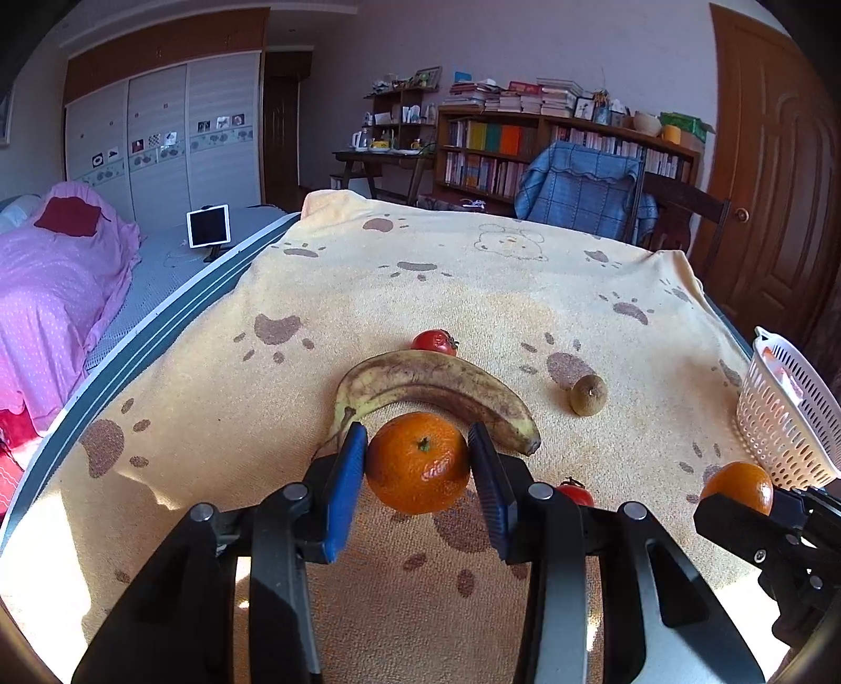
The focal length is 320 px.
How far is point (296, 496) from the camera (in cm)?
7.5
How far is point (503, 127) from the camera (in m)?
1.54
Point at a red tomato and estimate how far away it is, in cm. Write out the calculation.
Pixel: (433, 340)
Endpoints: (415, 337), (458, 344)
Size in the image = √((458 − 415)² + (344 − 337)²) = 44 px
True size ≈ 2.9 cm
Distance from the camera = focal length × true size ÷ size in the image = 320 × 2.9 ÷ 44 = 21.1 cm
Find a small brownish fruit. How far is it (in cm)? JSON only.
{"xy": [588, 395], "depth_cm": 18.5}
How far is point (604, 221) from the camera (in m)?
1.10
